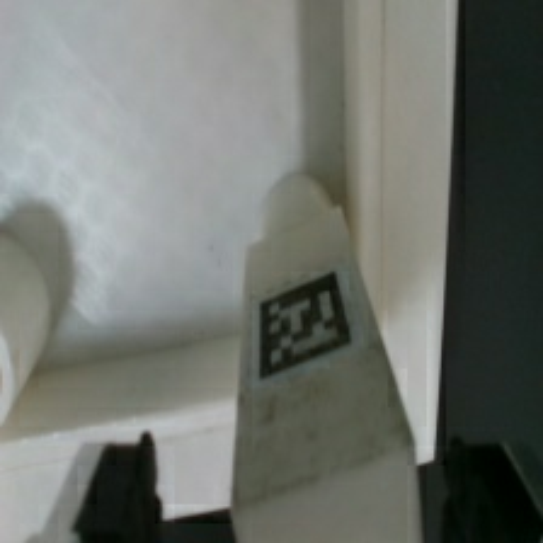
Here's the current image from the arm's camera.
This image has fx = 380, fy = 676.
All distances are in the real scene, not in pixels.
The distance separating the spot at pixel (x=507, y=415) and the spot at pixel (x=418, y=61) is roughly 11.3 cm.
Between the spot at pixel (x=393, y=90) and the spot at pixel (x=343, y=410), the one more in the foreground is the spot at pixel (x=343, y=410).
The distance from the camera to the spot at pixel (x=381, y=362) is 7.7 cm.
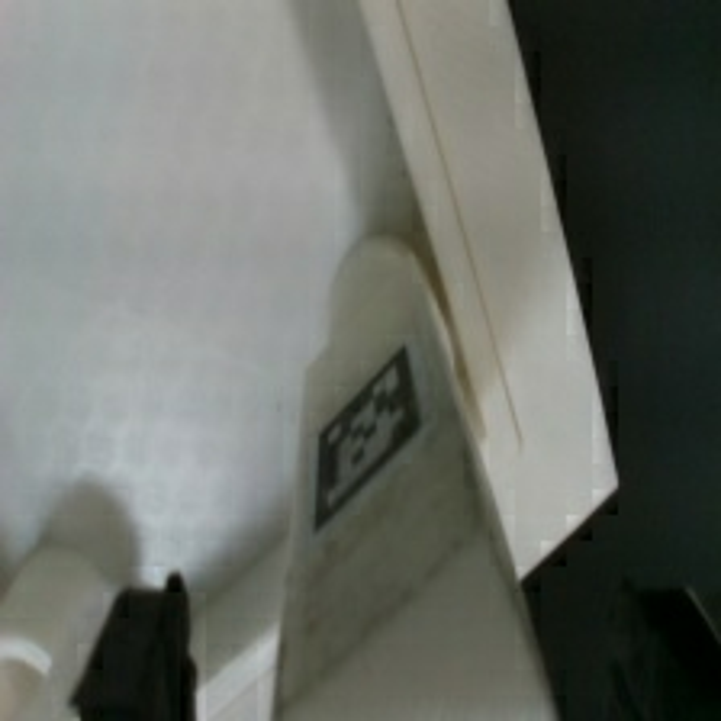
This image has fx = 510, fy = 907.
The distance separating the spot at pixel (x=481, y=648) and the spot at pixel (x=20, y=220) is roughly 13.7 cm.
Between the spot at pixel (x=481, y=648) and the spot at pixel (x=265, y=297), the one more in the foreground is the spot at pixel (x=481, y=648).
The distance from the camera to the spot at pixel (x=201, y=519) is 15.8 cm.
